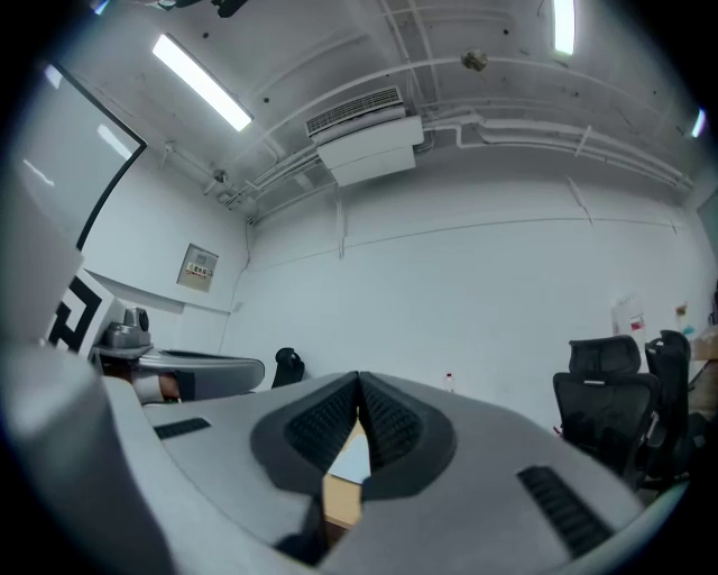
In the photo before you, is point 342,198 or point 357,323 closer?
point 357,323

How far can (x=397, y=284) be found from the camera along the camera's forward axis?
4.449ft

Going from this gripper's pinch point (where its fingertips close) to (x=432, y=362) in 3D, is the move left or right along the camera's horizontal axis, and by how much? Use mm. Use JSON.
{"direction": "right", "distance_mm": 512}

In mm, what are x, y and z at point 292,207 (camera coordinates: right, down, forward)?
(-1008, -1181, 2235)

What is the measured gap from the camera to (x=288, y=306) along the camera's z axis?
1.737 metres

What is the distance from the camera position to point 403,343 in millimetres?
1212

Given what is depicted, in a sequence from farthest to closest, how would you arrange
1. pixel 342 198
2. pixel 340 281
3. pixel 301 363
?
pixel 342 198, pixel 340 281, pixel 301 363

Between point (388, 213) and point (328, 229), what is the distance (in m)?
0.695

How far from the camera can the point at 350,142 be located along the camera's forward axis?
1.233 m

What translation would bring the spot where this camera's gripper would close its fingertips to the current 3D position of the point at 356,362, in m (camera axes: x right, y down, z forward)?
(-0.034, 0.546, 1.193)

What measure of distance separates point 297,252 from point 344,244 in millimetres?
634

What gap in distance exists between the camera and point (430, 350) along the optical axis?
1.122 metres

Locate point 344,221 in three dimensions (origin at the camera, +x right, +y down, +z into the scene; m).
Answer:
(-0.180, -0.734, 1.798)

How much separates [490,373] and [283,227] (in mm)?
2786

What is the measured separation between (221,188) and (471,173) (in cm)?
310.0

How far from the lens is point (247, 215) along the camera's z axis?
7.530 ft

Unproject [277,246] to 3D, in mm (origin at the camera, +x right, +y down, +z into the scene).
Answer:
(-1135, -564, 2126)

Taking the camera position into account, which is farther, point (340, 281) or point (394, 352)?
point (340, 281)

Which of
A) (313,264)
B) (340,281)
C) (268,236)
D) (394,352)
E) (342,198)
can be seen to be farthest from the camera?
(268,236)

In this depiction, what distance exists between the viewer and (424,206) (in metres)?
1.475

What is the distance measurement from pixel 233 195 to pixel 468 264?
2937mm

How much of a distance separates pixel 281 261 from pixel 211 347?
1484 mm

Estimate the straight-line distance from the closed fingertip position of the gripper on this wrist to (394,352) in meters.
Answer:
1.215

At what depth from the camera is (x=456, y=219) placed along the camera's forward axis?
1.313 metres

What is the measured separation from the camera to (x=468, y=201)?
1311 millimetres

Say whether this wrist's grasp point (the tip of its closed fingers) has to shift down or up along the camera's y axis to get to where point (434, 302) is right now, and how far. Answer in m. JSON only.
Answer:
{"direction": "down", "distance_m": 0.057}

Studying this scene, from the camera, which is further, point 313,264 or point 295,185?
point 295,185
